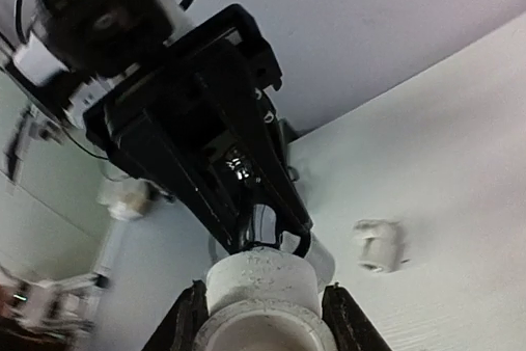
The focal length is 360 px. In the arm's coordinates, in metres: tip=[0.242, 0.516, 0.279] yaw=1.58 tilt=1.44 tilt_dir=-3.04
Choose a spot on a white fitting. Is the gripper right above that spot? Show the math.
White fitting: pixel (378, 234)
Going straight down, the gripper lands at: (271, 304)
Offset right in the picture ≈ -0.024 m (as if seen from straight overhead; perspective puts the point's pixel right of the landing spot)
Offset up in the picture ≈ 0.178 m
Picture right, in the arm's axes = (cos(yaw), sin(yaw)) = (cos(1.58), sin(1.58)) = (-0.009, 1.000)
Picture up, in the arm's axes = (-sin(yaw), cos(yaw)) = (-1.000, -0.009)
Move = offset right * picture right + offset up * picture up = -0.024 * (-0.009, 1.000) + 0.178 * (-1.000, -0.009) = (-0.178, -0.026) m
Target = tip + move = (0.242, 0.516) + (-0.178, -0.026) = (0.064, 0.490) m
Distance to move = sqrt((-0.178)^2 + (-0.026)^2) = 0.180 m
Lined up (within 0.02 m)? 0.180 >= 0.02, so no
